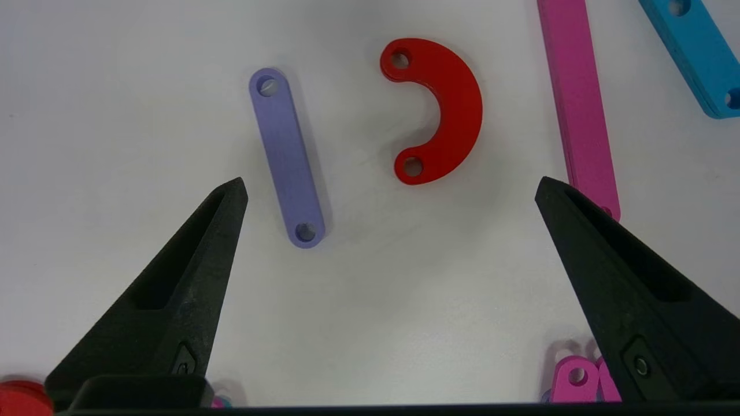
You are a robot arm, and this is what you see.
Input: whether the spot at pixel 204,71 is farther from the viewer than the spot at pixel 614,249
(yes/no)
Output: Yes
Input: does the spot at pixel 471,119 exceed 10 cm in distance from the camera
(yes/no)
Output: Yes
Input: Less than 8 cm from the camera: is that where the spot at pixel 410,396 is? (yes/no)
Output: No
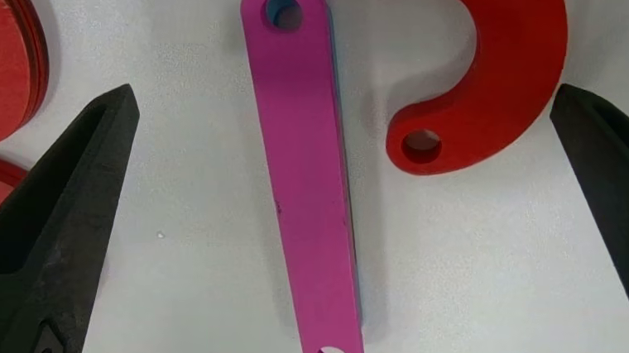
Input: whether the spot at pixel 368,321 is farther from the viewer than the spot at pixel 463,104
(yes/no)
Output: Yes
Input: does the spot at pixel 405,258 exceed 7.2 cm in distance from the camera
(yes/no)
Output: Yes
Input: Less than 6 cm from the camera: is that where the spot at pixel 536,170 is? (yes/no)
Output: No
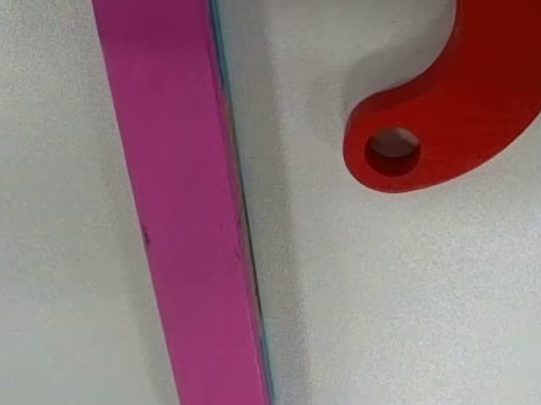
Input: whether the spot at pixel 513,106 is farther from the viewer than the spot at pixel 374,310
(yes/no)
Output: No
Input: does the spot at pixel 76,270 exceed 9 cm in distance from the camera
(yes/no)
Output: Yes
Input: Less than 9 cm from the camera: is that where the spot at pixel 387,322 is? (yes/no)
Output: No
